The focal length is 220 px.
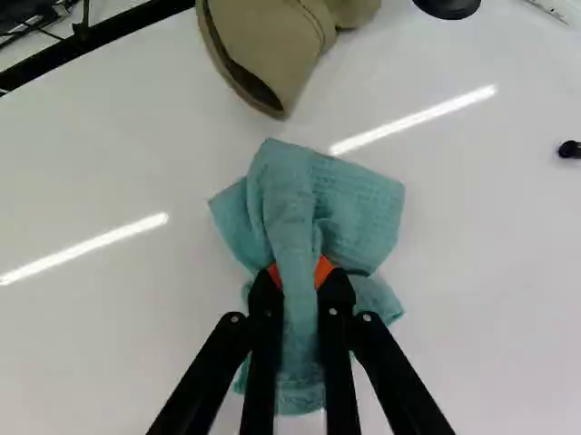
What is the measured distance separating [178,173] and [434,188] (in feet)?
0.86

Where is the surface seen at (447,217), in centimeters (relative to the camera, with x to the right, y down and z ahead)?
(14.7, -0.9, 21.4)

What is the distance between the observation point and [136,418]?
0.638ft

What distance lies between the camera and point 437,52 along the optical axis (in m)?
0.23

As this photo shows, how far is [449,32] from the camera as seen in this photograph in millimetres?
238

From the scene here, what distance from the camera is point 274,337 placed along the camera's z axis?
111 mm

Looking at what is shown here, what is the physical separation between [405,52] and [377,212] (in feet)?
0.67

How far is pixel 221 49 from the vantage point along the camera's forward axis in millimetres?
236

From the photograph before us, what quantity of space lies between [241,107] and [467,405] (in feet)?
1.20

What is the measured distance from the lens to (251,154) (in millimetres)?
225

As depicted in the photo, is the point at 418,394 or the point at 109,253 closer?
the point at 418,394

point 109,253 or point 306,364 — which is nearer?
point 306,364

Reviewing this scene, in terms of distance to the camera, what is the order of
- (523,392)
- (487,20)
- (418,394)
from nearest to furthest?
(418,394) < (523,392) < (487,20)

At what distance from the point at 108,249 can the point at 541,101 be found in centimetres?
48.5

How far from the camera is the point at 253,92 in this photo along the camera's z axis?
0.23 m

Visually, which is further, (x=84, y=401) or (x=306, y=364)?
(x=84, y=401)

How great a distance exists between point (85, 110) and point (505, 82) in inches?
18.26

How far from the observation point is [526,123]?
8.82 inches

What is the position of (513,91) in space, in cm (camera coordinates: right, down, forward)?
(23.5, -14.7, 22.9)

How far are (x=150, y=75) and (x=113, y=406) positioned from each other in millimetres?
340

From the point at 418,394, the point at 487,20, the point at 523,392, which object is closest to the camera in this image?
the point at 418,394

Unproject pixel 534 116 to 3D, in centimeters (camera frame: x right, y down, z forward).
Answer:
(25.5, -11.9, 22.5)

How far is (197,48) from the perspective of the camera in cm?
24.0
